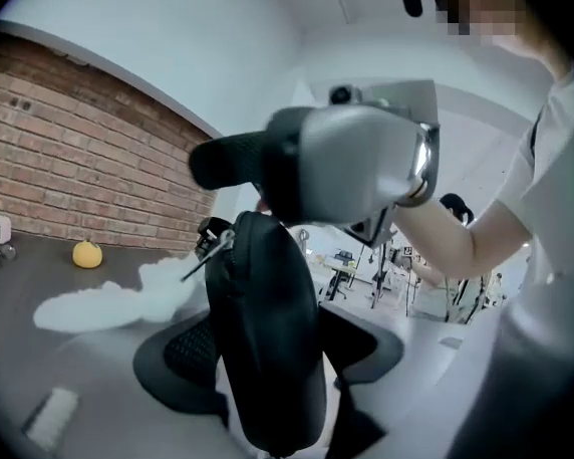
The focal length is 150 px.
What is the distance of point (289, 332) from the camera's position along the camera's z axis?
3.35 inches

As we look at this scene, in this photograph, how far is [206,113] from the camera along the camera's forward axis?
542mm

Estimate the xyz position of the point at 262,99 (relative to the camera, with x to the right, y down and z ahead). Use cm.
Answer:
(-14.4, -85.4, 80.7)

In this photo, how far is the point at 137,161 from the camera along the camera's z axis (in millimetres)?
442

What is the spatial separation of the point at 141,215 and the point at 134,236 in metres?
0.105

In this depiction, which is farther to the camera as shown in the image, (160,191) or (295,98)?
(295,98)

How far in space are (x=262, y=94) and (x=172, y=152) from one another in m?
0.688

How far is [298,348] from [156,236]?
832mm

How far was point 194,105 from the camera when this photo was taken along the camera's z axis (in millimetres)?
480

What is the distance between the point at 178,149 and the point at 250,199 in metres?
0.483

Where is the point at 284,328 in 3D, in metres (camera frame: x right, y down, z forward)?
(-0.001, 0.063, 0.085)

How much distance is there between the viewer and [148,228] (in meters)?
0.552

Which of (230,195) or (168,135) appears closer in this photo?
(168,135)

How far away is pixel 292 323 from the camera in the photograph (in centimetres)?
8.8

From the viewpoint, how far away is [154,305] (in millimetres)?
272

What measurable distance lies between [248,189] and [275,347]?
85.6 centimetres

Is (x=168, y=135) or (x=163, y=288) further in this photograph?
(x=168, y=135)

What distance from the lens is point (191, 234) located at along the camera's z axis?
779mm

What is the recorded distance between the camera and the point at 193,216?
0.765 meters

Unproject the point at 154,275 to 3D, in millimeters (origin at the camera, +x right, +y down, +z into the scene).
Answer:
(-451, 160, 394)

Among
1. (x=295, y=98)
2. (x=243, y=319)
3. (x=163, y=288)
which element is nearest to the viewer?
(x=243, y=319)

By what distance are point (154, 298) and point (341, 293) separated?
3513 millimetres

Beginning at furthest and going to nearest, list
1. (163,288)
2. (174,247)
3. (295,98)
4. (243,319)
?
(295,98) > (174,247) > (163,288) > (243,319)
